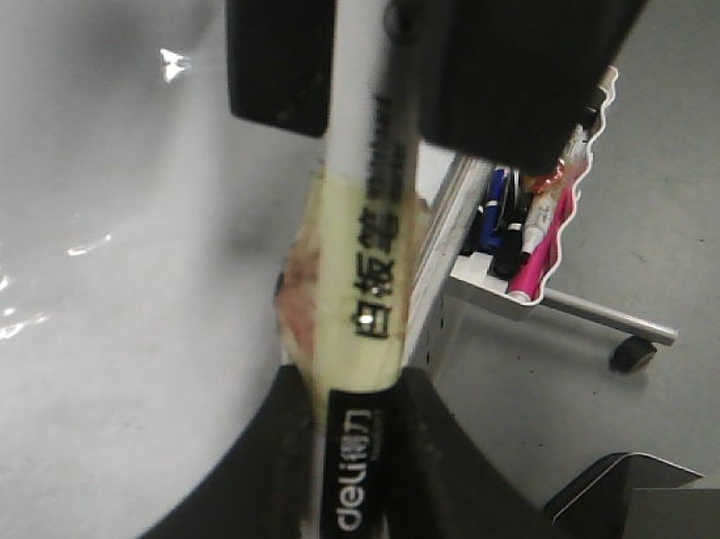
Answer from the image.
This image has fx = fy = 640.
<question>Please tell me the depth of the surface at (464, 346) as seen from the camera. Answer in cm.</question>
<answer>114.9 cm from the camera.</answer>
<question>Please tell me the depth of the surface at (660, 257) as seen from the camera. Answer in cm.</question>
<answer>124.3 cm from the camera.</answer>
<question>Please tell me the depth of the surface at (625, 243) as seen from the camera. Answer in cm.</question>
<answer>125.7 cm from the camera.</answer>
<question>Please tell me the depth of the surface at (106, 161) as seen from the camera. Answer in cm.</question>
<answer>16.1 cm from the camera.</answer>
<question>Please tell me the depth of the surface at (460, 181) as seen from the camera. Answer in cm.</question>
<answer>26.0 cm from the camera.</answer>
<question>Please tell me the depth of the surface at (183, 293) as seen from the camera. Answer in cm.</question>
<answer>17.2 cm from the camera.</answer>
